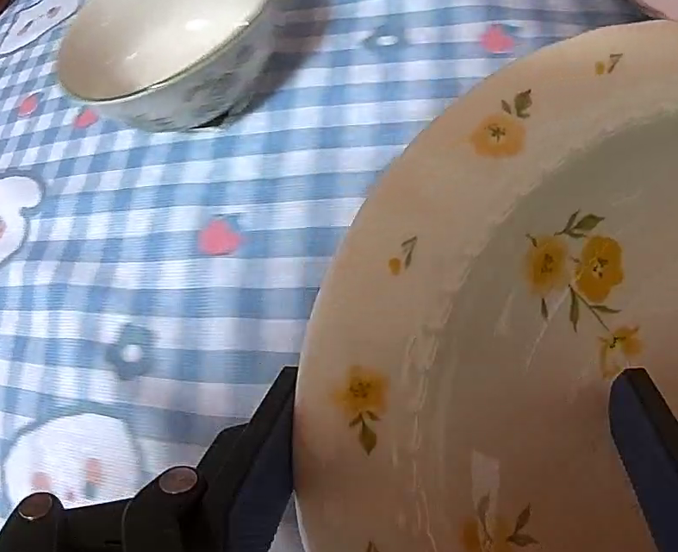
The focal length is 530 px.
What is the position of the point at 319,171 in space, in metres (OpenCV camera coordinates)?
(-0.010, -0.050, 0.254)

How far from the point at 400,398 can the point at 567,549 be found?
57 millimetres

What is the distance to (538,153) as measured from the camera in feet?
0.333

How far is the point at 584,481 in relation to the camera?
109 mm

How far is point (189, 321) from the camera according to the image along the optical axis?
0.238 metres

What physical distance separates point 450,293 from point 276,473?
48mm

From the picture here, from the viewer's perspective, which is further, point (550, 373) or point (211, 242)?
point (211, 242)

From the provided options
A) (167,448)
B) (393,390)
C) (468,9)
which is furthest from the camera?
(468,9)

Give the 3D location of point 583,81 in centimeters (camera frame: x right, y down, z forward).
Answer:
(5.2, -4.3, 10.2)

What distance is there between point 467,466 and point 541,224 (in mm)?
54

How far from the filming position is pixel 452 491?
10.1cm

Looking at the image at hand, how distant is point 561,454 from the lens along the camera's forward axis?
4.33 inches

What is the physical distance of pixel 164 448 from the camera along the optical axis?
0.713ft

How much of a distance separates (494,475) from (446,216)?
57mm

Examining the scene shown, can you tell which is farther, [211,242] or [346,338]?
[211,242]

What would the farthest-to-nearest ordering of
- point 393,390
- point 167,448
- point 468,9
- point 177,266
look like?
point 468,9 → point 177,266 → point 167,448 → point 393,390

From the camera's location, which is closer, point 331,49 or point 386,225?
point 386,225

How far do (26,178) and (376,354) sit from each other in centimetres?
30.9

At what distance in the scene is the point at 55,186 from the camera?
29.5cm

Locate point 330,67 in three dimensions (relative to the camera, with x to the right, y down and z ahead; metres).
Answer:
(-0.008, -0.115, 0.280)

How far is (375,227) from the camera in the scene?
0.106 m

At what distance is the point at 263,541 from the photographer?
87 mm
